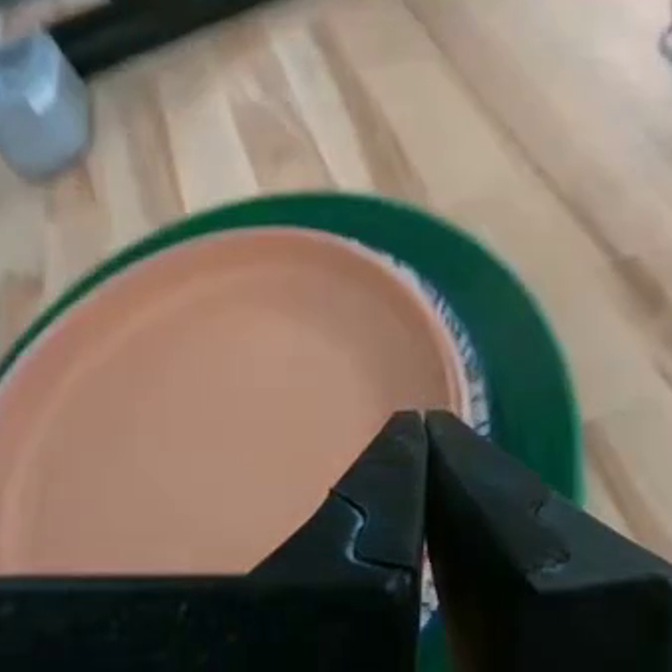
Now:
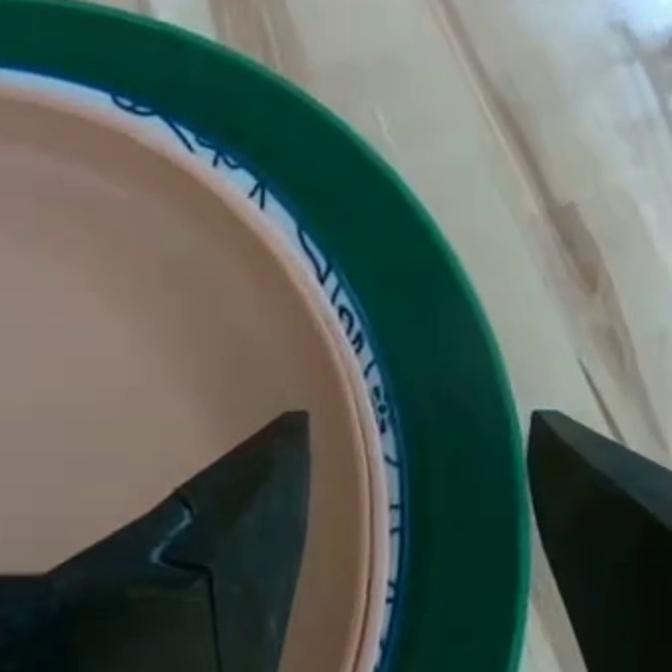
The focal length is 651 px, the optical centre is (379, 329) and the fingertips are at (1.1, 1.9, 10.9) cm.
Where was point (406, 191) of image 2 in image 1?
[501, 263]
